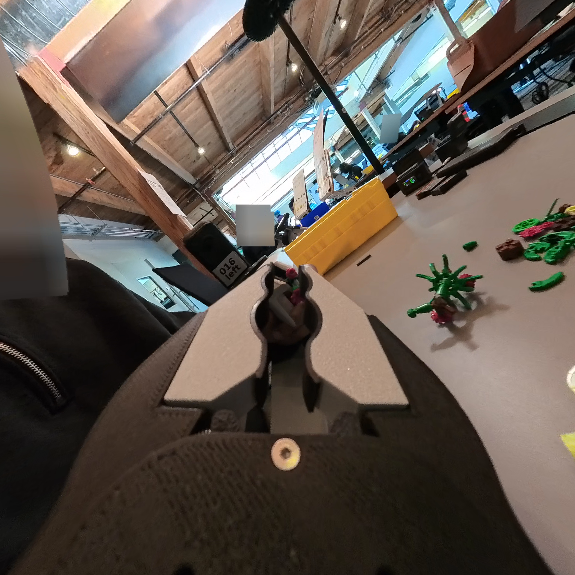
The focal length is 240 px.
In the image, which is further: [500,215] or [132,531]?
[500,215]

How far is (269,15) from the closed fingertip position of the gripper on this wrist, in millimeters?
2111

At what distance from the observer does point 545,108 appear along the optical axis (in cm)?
46.6

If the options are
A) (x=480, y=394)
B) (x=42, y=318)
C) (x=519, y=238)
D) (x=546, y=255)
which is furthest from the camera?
(x=42, y=318)

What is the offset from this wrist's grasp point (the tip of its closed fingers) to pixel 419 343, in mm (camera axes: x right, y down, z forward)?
(106, 59, 42)

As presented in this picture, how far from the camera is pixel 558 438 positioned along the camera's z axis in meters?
0.10

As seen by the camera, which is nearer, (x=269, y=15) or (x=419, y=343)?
(x=419, y=343)

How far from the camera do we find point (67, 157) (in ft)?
10.61

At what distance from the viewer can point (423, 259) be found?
1.006 ft

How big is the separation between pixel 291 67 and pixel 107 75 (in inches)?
165.73

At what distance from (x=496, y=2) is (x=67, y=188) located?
27.870 feet

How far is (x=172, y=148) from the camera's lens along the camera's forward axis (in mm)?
4651

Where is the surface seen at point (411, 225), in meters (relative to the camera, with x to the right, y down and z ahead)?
(0.229, -0.114, 0.443)

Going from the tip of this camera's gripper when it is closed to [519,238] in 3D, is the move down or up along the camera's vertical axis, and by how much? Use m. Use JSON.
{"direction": "up", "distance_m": 0.029}

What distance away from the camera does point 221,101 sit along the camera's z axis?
4481 mm

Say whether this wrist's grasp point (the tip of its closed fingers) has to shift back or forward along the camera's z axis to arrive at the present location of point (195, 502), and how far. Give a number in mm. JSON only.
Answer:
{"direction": "back", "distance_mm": 109}

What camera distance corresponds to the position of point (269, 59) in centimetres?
400.0

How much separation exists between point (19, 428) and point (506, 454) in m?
0.31

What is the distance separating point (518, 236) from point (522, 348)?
0.14 meters

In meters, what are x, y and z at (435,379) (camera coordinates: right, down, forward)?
(0.043, 0.027, 0.070)

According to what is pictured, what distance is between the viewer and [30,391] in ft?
0.67

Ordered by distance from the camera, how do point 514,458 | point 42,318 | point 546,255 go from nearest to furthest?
point 514,458 < point 546,255 < point 42,318

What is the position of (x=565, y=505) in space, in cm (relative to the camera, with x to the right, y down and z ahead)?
(9.8, 7.7, 8.5)

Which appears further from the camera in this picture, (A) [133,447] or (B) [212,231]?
(B) [212,231]

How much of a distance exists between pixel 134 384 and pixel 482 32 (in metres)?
2.58

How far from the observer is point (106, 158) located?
182.8cm

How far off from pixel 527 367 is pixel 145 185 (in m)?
2.29
